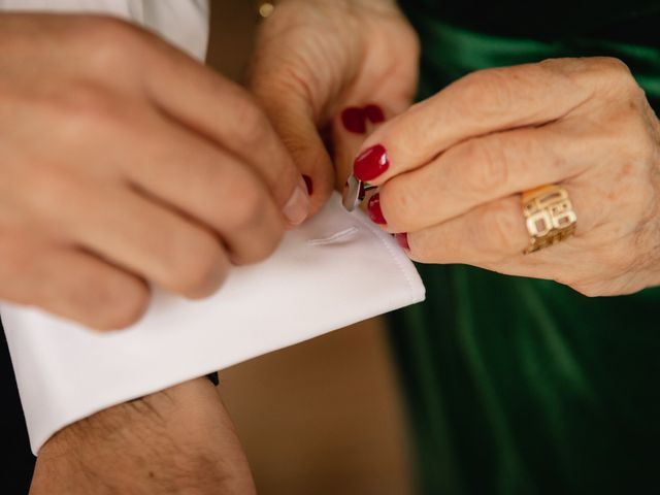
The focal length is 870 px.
The actual distance between the gold ring located at (548, 217) and the buttonhole on cuff located at (335, 237) is close to 7.1 cm.
In the real scene, the spot at (137, 147) and the spot at (368, 103) are separated by 16.1 cm, point to point.
The buttonhole on cuff located at (335, 237) is at a depth of 28.5 cm.
Between the spot at (137, 147) and the spot at (347, 261), the one that lies farther from the camera is the spot at (347, 261).
A string stretched from the spot at (347, 261) to the spot at (605, 164) would measure 8.3 cm.
